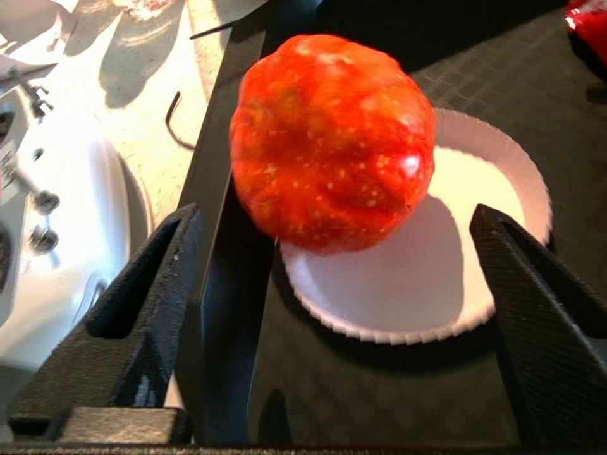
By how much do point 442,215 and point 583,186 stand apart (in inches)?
2.17

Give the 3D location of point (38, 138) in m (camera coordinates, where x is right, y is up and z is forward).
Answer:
(-0.135, 0.045, 0.208)

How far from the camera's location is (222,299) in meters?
0.186

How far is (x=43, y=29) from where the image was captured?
0.410 m

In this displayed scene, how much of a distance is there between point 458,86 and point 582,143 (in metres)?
0.064

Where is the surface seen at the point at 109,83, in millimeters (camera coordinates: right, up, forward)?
(-160, 119, 336)

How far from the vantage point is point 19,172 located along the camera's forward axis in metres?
0.195

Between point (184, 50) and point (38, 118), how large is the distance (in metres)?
0.143

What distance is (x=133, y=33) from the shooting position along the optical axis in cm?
36.1

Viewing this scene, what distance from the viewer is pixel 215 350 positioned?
179 mm

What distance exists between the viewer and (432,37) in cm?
22.8

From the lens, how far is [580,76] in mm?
185

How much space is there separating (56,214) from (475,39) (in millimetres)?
227

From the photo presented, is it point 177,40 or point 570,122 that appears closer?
point 570,122

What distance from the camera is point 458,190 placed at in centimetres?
18.0

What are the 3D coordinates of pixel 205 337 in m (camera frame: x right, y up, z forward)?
(-0.042, -0.048, 0.176)

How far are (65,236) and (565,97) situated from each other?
234mm

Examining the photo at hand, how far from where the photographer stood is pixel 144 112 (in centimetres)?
30.4

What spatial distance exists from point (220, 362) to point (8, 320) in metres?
0.083

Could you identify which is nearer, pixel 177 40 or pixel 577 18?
pixel 577 18

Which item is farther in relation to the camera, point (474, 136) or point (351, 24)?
point (351, 24)
